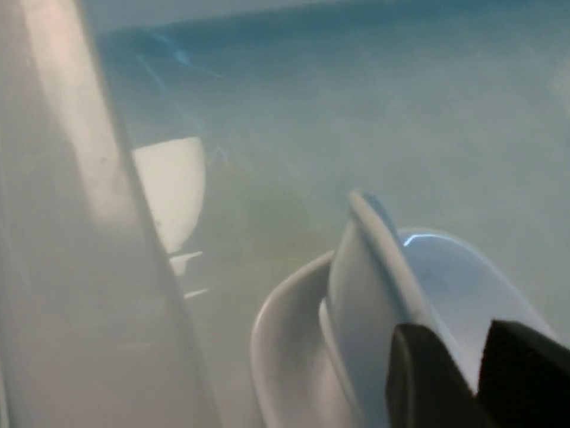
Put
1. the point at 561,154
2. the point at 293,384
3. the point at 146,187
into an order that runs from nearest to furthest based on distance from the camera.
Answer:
the point at 293,384
the point at 146,187
the point at 561,154

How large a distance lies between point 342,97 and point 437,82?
66mm

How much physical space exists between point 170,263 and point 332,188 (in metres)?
0.095

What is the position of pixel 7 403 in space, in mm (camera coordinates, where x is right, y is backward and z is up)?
(-109, -207, -75)

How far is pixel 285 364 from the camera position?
21.8 centimetres

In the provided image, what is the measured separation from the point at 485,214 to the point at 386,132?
7.1 cm

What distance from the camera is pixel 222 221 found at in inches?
10.43

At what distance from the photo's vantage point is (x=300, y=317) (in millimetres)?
233

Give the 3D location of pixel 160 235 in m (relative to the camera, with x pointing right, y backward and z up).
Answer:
(-0.060, -0.255, -0.010)

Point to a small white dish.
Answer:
(369, 280)

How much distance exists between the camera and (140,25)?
1.071 feet

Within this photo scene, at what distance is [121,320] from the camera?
22.9cm

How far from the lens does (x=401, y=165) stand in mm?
304

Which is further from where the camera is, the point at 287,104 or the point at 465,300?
the point at 287,104

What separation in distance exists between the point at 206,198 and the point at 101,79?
0.093 metres

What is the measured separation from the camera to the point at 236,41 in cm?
33.7

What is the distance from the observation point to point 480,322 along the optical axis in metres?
0.241

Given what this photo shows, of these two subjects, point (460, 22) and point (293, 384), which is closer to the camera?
point (293, 384)
